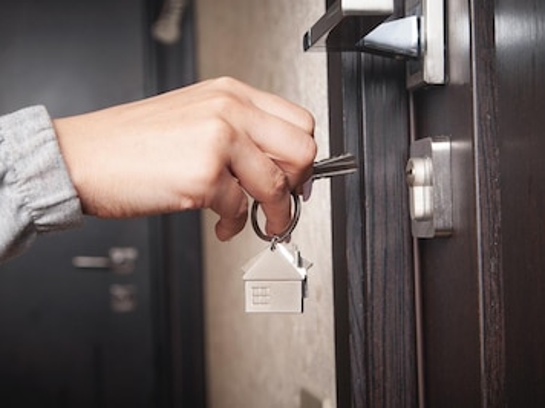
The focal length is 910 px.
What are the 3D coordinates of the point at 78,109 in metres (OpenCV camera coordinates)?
(-0.58, -0.28, 2.71)

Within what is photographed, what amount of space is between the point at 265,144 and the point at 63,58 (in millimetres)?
2244

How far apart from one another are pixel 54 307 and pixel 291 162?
2240 millimetres

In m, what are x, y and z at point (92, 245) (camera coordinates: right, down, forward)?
(-0.55, 0.13, 2.74)

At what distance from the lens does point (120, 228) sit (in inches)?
108

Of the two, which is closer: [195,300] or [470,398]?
[470,398]

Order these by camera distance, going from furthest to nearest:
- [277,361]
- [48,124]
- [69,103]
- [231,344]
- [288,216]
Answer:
[69,103] → [231,344] → [277,361] → [288,216] → [48,124]

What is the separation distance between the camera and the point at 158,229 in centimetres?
277

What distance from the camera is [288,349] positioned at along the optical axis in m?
1.27

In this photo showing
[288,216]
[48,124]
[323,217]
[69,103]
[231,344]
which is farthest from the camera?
[69,103]

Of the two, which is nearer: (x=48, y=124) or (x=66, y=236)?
(x=48, y=124)

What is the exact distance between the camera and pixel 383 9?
2.12 feet

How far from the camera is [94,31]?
275 cm

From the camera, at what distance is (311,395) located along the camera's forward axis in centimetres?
112

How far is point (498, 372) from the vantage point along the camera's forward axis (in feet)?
2.09

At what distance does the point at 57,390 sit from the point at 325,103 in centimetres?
203

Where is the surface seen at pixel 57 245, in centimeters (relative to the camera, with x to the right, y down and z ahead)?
(-65, 12, 272)

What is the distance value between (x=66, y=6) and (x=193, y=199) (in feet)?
7.62

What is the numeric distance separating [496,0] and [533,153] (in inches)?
4.6

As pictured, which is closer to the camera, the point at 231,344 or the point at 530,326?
the point at 530,326

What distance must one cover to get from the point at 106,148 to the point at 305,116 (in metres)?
0.15

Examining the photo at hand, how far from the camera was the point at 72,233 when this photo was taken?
2.73 metres

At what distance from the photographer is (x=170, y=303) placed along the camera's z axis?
2774 mm
